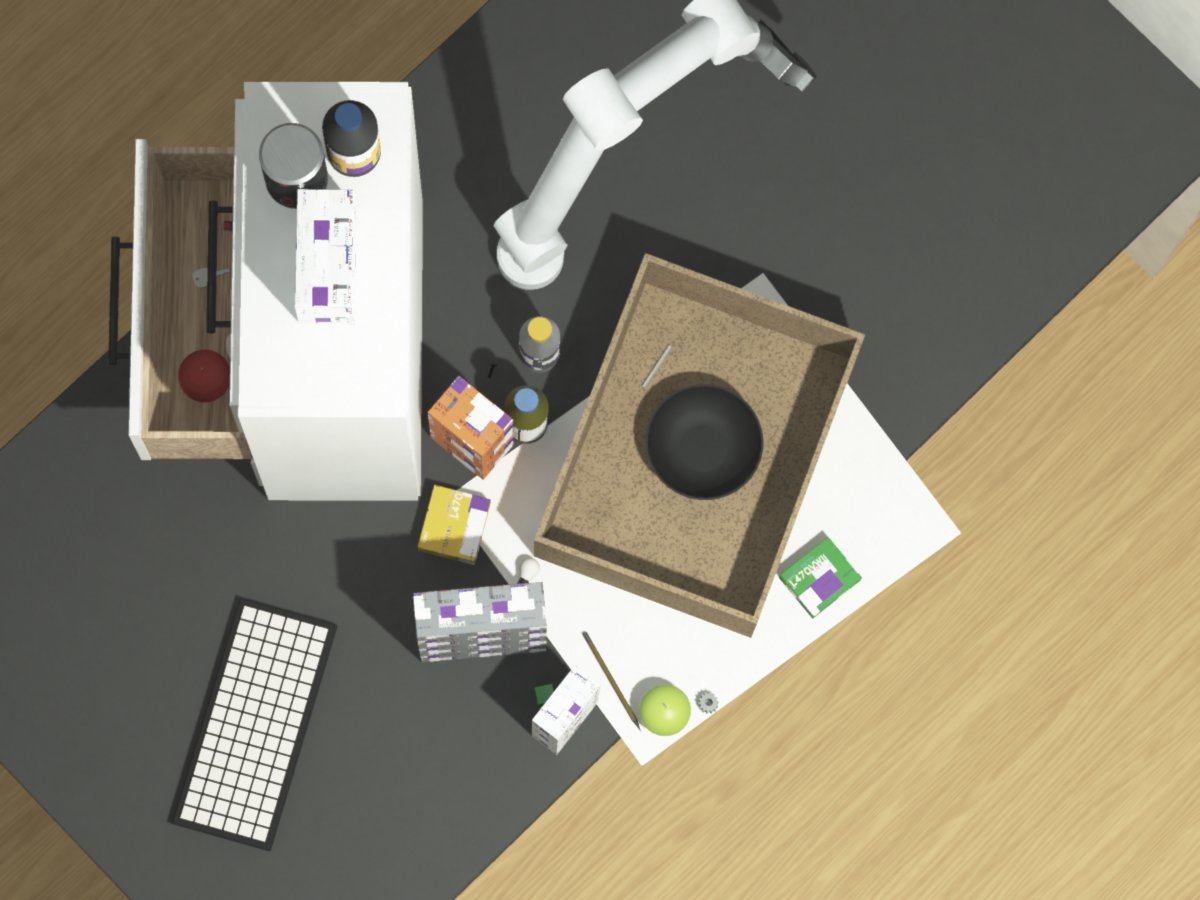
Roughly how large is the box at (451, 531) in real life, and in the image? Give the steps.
True size ~ 8.7 cm
Opposite edges: (445, 557), (462, 492)
Apparent size = sqrt((462 - 445)**2 + (557 - 492)**2) = 67 px
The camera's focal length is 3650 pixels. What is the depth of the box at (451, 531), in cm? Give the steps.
Distance = focal length * true size / apparent size = 3650 * 8.7 / 67 = 474.0 cm
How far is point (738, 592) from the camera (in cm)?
470.5
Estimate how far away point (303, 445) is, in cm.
438.1
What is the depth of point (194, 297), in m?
4.587
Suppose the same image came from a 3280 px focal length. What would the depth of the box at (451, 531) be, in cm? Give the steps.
Distance = focal length * true size / apparent size = 3280 * 8.7 / 67 = 425.9 cm
